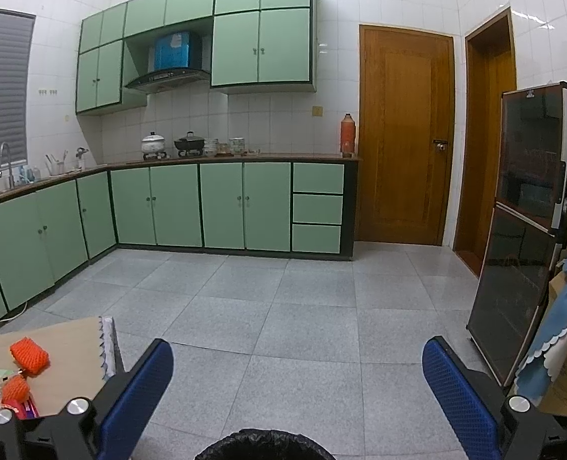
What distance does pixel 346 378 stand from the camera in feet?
3.83

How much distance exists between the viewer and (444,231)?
2693mm

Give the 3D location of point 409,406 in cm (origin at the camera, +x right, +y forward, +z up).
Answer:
(48.0, 98.4, -67.5)

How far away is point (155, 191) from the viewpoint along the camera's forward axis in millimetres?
2444

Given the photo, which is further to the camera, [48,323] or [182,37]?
[182,37]

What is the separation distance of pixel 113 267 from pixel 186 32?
2121 mm

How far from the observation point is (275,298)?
1.85m

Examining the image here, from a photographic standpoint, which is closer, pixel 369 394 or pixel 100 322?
pixel 100 322

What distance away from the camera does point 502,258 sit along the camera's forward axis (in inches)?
42.24

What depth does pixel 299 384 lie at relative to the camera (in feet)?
3.78

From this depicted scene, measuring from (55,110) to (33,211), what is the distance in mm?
1243

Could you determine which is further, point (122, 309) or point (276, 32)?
point (276, 32)

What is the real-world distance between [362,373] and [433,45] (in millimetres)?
2731

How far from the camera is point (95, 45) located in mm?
2244

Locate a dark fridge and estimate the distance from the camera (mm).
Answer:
[546,231], 775 mm

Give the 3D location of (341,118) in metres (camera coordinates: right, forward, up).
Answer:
(0.499, 2.566, 0.982)

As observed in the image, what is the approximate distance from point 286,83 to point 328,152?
0.75 metres

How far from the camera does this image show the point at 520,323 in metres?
0.88
